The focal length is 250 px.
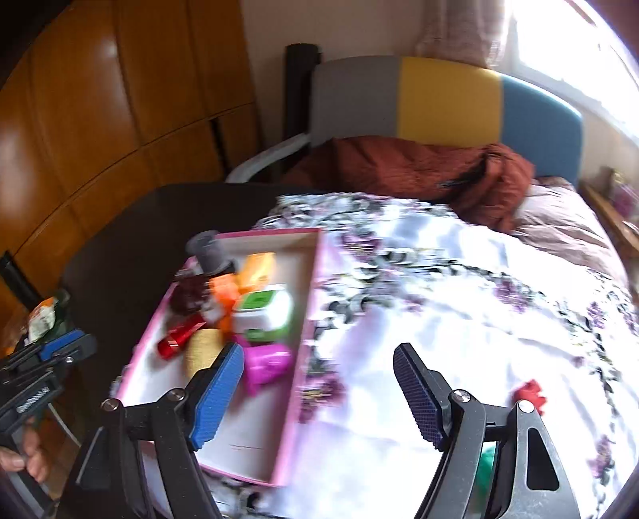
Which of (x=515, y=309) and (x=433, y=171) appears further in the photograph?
(x=433, y=171)

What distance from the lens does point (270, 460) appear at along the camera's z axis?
16.1cm

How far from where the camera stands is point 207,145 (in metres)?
1.008

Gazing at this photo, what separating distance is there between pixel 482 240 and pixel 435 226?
85 millimetres

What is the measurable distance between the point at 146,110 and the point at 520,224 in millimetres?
1344

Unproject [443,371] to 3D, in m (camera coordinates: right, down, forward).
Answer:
(0.122, 0.090, 0.206)

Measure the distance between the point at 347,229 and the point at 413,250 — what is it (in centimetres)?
10.7

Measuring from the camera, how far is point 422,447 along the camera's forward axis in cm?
15.8

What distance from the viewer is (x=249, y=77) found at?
1038 millimetres

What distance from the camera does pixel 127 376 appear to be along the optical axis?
0.192 metres

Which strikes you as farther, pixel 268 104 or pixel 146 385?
pixel 268 104

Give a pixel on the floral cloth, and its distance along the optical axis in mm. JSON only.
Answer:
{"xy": [479, 319], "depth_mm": 240}

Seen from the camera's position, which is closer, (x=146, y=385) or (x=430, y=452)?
(x=430, y=452)

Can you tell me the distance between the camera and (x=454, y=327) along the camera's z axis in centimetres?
23.7

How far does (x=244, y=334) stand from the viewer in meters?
0.209

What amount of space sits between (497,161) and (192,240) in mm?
714

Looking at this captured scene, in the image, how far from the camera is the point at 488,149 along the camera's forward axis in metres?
0.518

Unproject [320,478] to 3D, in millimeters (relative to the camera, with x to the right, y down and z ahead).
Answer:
(2, 160, 150)
